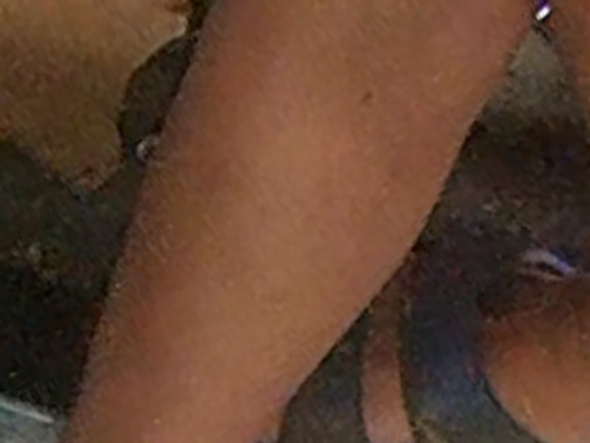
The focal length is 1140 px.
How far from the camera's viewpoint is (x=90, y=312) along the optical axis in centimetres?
55.7

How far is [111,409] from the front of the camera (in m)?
0.381

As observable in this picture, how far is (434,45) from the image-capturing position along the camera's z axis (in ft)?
1.127

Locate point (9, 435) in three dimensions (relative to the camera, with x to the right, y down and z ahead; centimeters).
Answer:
(-12.8, 9.5, 50.4)

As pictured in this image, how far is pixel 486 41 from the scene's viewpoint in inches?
13.81

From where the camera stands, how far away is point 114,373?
0.382m

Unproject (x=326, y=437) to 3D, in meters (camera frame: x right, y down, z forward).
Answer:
(0.015, 0.103, 0.544)

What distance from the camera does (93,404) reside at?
15.31 inches

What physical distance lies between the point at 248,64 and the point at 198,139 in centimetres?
2.9

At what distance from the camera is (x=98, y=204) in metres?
0.575

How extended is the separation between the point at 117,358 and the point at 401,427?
0.174 metres

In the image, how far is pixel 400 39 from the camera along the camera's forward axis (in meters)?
0.338

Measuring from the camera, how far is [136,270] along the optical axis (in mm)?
378

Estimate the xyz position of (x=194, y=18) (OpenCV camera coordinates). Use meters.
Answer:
(-0.061, -0.122, 0.693)

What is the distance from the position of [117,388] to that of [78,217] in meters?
0.211
